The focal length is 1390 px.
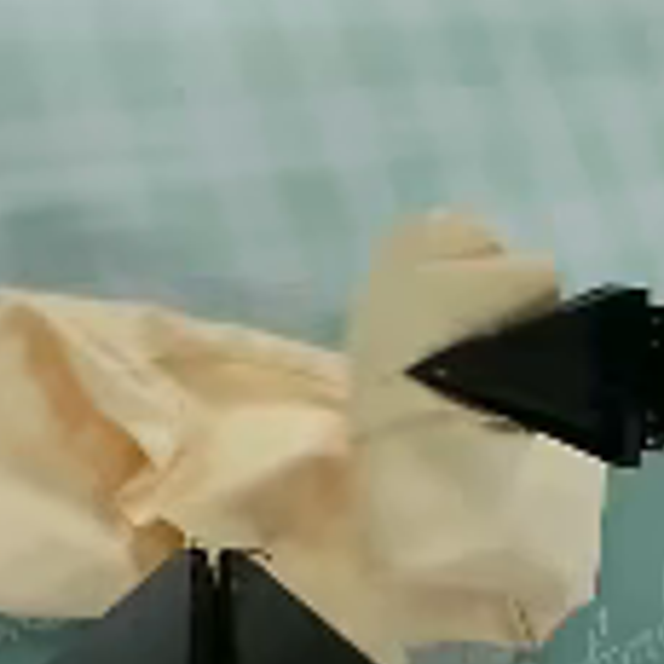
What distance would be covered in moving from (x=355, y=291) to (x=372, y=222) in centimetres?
4.3

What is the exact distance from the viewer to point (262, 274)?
2.164 ft

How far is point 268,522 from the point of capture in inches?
22.72

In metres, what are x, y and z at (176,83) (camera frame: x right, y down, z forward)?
(-0.074, -0.118, 0.662)

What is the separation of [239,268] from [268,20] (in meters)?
0.144

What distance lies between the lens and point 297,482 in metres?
0.577

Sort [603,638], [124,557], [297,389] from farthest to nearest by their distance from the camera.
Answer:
[603,638] → [297,389] → [124,557]

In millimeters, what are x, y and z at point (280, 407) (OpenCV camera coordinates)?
(-22, 32, 589)

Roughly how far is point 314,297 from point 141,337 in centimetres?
12.5

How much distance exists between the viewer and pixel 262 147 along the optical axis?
2.246ft

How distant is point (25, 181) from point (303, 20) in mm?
204

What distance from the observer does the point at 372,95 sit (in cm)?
74.4

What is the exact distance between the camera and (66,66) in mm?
626

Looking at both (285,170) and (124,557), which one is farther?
(285,170)

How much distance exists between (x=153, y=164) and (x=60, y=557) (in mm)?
205

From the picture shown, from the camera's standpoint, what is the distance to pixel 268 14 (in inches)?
28.13

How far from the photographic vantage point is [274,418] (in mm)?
580

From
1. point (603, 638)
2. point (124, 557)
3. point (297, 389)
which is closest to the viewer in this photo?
point (124, 557)

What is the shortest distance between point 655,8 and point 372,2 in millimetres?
258

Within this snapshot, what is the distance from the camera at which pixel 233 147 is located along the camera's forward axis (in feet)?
2.207

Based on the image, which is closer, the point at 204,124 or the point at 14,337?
the point at 14,337

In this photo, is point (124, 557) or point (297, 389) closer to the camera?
point (124, 557)

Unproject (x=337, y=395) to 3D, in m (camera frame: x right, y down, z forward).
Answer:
(0.002, 0.029, 0.623)
